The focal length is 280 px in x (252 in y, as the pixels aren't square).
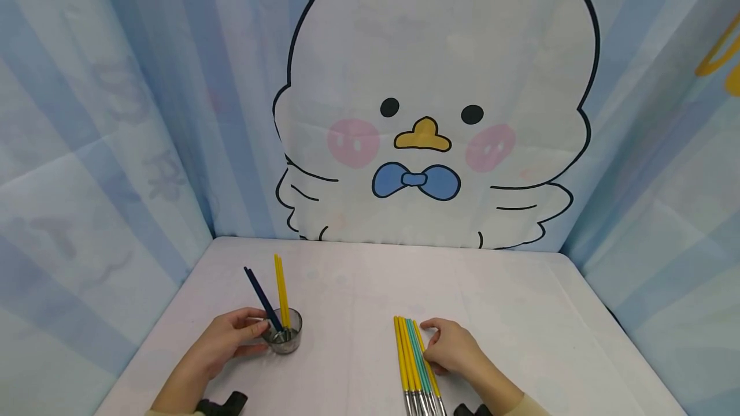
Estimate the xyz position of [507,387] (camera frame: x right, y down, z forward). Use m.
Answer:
(0.207, 0.289, 0.413)

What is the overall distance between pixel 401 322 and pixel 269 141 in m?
0.50

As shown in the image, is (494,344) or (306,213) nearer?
(494,344)

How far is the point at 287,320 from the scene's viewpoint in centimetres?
53.0

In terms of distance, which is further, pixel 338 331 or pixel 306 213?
pixel 306 213

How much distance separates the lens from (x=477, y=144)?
23.43 inches

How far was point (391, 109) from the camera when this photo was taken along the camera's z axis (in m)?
0.55

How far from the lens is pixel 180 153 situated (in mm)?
646

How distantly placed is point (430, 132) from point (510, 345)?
52.1 cm

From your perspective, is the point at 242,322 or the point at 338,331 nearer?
the point at 242,322

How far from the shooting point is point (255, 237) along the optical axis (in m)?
0.78

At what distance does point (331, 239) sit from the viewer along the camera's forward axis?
786 mm

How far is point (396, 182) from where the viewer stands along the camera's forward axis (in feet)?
2.21

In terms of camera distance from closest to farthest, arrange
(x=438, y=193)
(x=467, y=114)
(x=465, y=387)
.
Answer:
1. (x=465, y=387)
2. (x=467, y=114)
3. (x=438, y=193)

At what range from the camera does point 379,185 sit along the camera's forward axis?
0.67 meters

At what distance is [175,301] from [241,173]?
1.094ft

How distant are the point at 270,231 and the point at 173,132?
13.24 inches

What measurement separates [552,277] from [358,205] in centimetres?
53.7

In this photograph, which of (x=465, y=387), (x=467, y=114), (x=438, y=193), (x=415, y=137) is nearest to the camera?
(x=465, y=387)

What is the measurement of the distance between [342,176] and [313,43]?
28.8cm

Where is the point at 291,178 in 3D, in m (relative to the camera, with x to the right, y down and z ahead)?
(-0.184, -0.085, 0.675)

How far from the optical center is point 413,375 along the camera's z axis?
0.51m

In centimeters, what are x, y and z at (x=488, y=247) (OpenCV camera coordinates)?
(34.0, 11.6, 79.0)
